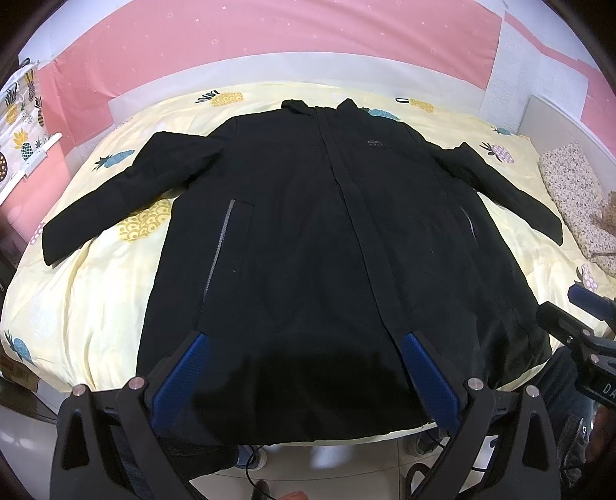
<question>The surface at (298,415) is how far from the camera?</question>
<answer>0.151 m</answer>
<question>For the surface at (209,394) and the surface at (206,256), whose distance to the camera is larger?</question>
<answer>the surface at (206,256)</answer>
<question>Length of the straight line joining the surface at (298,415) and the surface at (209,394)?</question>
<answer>0.074 m</answer>
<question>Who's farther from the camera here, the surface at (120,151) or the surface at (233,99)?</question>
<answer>the surface at (233,99)</answer>
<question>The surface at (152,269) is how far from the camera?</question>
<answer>0.265 m</answer>
